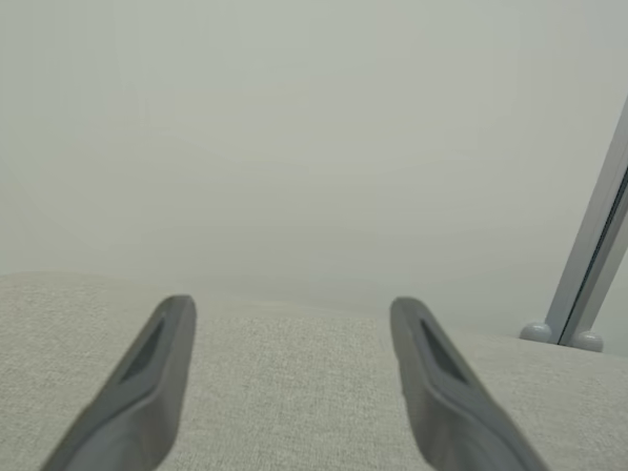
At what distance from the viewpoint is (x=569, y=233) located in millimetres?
665

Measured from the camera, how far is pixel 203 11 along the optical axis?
25.13 inches

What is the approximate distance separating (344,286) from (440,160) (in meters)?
0.217

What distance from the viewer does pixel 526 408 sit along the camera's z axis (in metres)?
0.322

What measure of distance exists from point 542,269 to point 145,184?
553 mm

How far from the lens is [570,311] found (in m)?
0.711

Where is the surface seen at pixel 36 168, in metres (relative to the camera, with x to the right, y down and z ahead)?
(-0.398, -0.095, 0.744)

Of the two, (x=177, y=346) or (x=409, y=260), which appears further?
(x=409, y=260)

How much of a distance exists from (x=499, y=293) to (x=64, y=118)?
25.21 inches

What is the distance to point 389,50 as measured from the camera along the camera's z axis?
2.047ft

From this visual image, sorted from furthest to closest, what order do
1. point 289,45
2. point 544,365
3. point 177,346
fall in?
point 289,45 → point 544,365 → point 177,346

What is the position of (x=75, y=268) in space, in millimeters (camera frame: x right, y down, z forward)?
(-368, 52, 791)

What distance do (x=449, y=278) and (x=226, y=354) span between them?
43.7 cm

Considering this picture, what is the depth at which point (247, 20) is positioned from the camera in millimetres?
636

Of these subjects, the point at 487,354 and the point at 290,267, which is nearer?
the point at 487,354

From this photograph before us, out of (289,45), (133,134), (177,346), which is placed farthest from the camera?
(133,134)

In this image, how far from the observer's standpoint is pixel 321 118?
66.1 centimetres

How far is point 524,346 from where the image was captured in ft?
1.380

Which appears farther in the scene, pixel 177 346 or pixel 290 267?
pixel 290 267

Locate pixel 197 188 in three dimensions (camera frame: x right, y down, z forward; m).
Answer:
(-0.159, -0.063, 0.717)

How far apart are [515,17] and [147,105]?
45.8 centimetres

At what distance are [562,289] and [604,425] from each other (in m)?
0.412

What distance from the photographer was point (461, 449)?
0.071 metres
